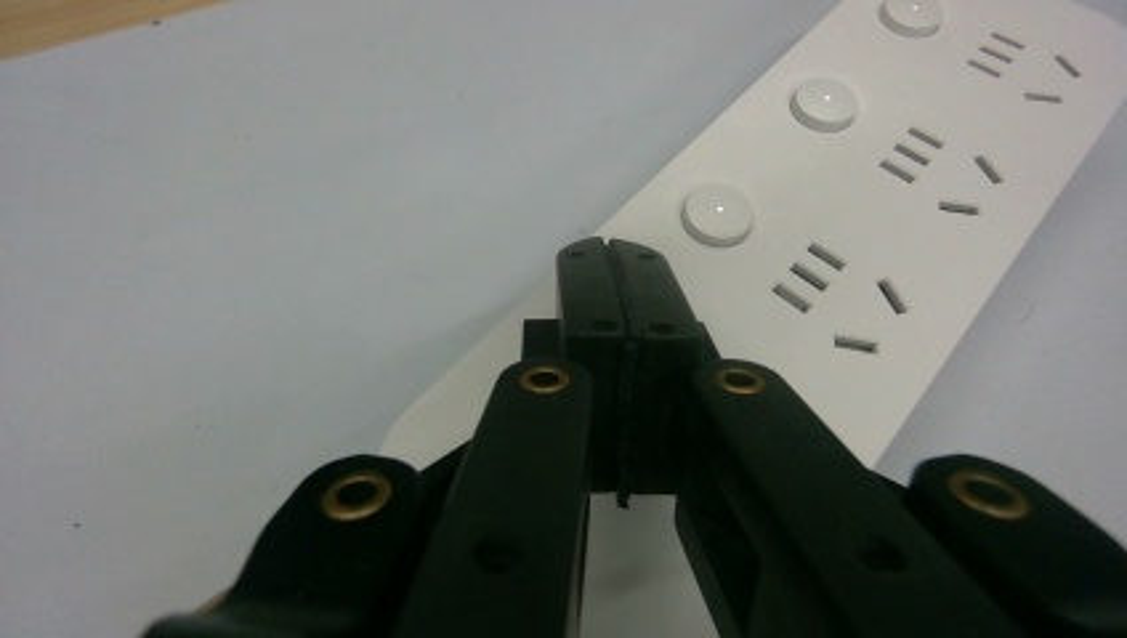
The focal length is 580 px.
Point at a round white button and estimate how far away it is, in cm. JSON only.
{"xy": [718, 216], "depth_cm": 12.0}
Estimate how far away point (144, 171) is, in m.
0.17
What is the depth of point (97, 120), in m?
0.18
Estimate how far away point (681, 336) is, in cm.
8.0
